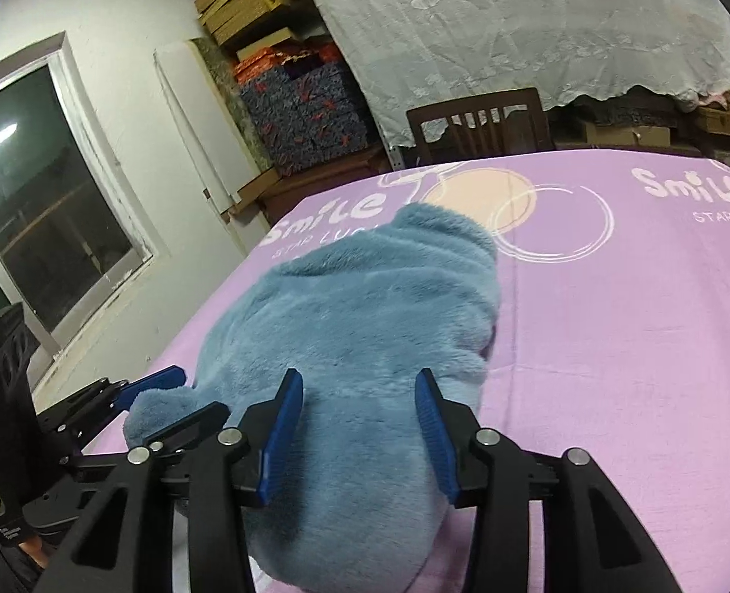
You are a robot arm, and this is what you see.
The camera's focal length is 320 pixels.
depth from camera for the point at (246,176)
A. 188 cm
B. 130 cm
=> B. 130 cm
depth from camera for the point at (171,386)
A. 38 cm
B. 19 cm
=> B. 19 cm
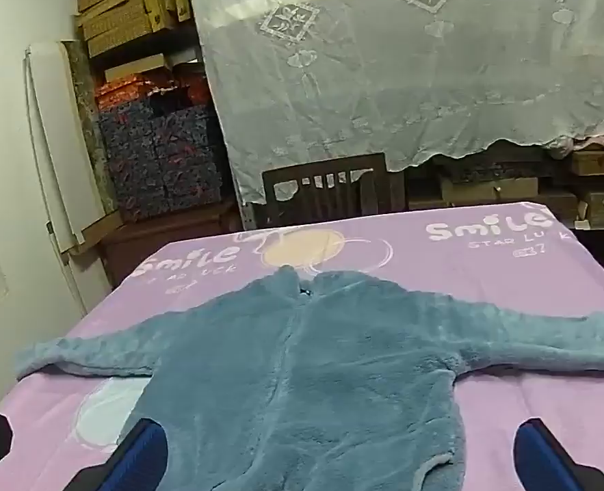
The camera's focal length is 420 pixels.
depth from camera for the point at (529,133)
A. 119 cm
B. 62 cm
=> A. 119 cm
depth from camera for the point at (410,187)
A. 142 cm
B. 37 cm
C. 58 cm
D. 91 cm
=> A. 142 cm
